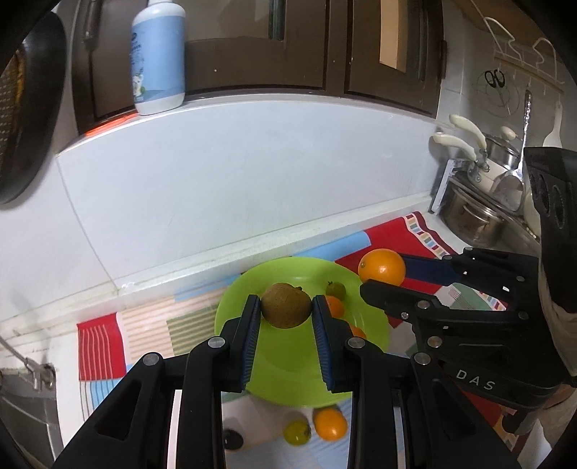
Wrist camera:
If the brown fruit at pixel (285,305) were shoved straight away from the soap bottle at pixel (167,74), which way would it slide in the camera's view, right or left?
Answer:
Right
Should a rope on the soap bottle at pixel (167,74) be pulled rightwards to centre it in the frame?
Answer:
Yes
